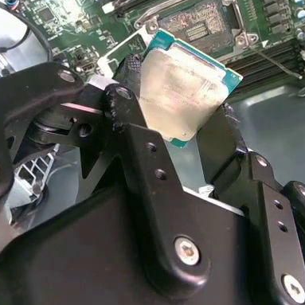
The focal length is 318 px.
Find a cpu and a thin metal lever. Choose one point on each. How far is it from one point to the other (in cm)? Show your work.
Cpu: at (184, 96), depth ≈ 14.8 cm
Thin metal lever: at (284, 68), depth ≈ 31.4 cm
Difference across the image ≈ 12.2 cm
Depth difference = 31.4 − 14.8 = 16.6 cm
Straight-line distance = √(difference across the image² + depth difference²) = √(12.2² + 16.6²) = 20.6 cm
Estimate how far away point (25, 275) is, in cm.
5.1
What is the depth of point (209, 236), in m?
0.077
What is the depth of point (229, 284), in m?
0.068
